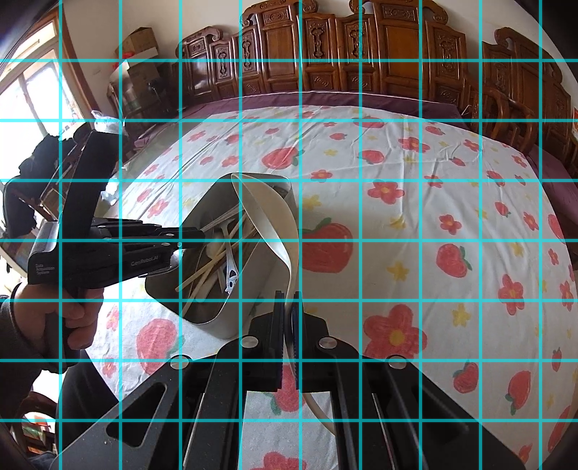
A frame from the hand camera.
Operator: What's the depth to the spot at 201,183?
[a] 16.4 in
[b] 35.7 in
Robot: a
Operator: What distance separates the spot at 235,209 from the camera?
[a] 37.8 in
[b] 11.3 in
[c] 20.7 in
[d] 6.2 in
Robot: b
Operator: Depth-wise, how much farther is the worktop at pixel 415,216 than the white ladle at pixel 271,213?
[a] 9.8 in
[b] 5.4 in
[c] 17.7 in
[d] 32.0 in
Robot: b
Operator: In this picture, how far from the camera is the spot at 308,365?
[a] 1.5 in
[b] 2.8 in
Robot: b
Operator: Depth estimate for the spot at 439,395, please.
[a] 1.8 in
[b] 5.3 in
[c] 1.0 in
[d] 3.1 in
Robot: a
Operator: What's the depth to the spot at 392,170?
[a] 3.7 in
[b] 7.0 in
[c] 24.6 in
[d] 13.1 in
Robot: d
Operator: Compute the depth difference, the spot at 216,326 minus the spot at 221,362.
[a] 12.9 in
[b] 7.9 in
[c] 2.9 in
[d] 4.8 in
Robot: d
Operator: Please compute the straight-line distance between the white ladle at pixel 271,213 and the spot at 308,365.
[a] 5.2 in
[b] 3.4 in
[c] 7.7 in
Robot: b
